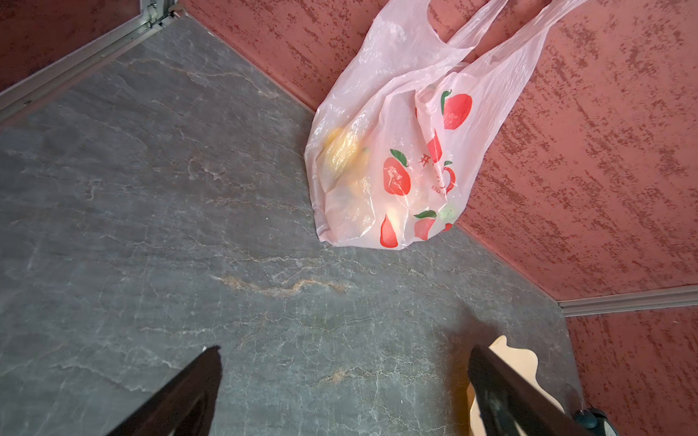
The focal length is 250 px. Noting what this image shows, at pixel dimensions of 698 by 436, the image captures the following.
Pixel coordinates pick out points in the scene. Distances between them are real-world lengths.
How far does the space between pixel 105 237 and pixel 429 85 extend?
15.91 inches

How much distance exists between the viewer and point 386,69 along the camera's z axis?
336 mm

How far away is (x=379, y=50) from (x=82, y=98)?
1.099 ft

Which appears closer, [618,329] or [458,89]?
[458,89]

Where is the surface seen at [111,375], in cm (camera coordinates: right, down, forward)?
(-19.5, 12.0, 20.3)

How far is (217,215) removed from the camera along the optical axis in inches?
11.59

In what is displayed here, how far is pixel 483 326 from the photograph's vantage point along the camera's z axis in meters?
0.508

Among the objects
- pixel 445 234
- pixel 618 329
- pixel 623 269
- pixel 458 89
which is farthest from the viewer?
pixel 618 329

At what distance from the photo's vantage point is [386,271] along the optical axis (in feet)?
1.361

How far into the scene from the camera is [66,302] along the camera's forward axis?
20.3 cm

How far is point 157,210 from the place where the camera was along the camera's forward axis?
0.262 meters

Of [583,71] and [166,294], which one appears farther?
[583,71]

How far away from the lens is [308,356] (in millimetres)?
297

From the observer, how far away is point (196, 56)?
35.3 centimetres

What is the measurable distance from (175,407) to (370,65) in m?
0.361

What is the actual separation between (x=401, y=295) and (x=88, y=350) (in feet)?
1.203

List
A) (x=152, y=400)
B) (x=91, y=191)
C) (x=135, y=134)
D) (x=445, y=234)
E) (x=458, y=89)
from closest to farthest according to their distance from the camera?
(x=152, y=400) < (x=91, y=191) < (x=135, y=134) < (x=458, y=89) < (x=445, y=234)

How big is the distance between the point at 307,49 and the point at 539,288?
2.819ft

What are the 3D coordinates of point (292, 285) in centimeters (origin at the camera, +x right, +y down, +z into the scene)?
(-7.2, 7.9, 31.7)

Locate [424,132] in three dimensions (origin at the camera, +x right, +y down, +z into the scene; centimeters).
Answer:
(10.6, -11.3, 35.6)

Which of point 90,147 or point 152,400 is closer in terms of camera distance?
point 152,400

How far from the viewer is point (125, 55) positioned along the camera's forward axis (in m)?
0.296

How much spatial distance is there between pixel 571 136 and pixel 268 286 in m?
0.497
